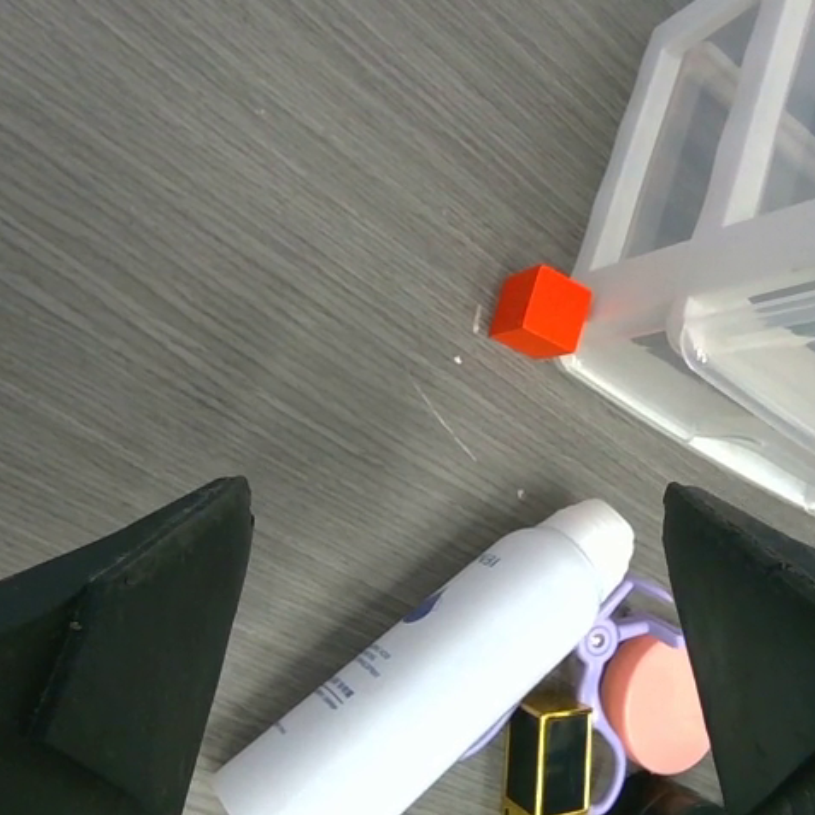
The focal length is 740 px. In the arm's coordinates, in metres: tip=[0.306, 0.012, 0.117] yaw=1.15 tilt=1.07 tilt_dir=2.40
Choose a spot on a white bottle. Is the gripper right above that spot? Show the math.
White bottle: pixel (380, 730)
Where the gripper would land: (301, 502)
Gap right in the picture ≈ 0.013 m
Gap up in the picture ≈ -0.063 m
Picture right, in the arm's axes = (cos(yaw), sin(yaw)) = (cos(1.15), sin(1.15)) = (0.408, 0.913)
Picture up, in the arm's axes = (-sin(yaw), cos(yaw)) = (-0.913, 0.408)
Move = gap right × picture right + gap up × picture up = 0.013 × (0.408, 0.913) + (-0.063) × (-0.913, 0.408) = (0.063, -0.014) m
Goal = tip + move = (0.306, 0.012) + (0.063, -0.014) = (0.369, -0.002) m
Length of the move = √(0.063² + (-0.014)²) = 0.065 m
Lined up (within 0.02 m)? 0.065 ≥ 0.02, so no
